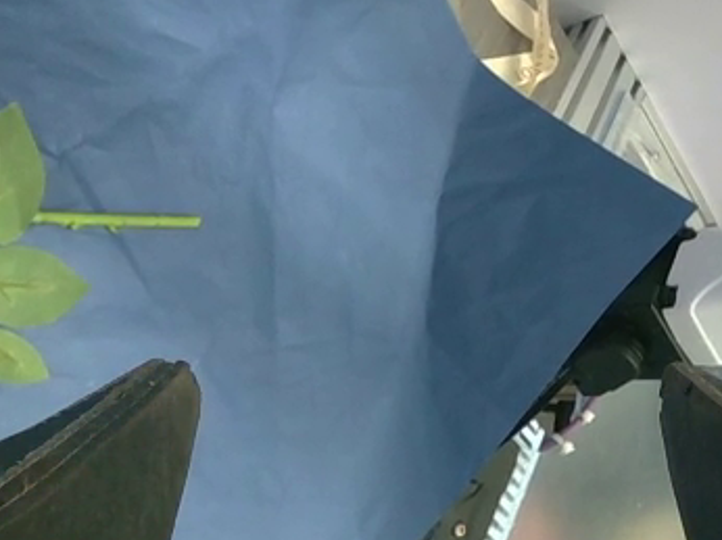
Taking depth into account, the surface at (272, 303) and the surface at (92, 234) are 4 in apart.
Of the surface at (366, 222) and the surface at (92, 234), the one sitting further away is the surface at (366, 222).
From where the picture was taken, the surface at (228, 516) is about 16 in away.
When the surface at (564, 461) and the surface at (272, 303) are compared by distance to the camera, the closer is the surface at (272, 303).
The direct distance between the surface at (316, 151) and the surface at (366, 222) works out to 2 in.
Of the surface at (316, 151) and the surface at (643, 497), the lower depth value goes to the surface at (316, 151).
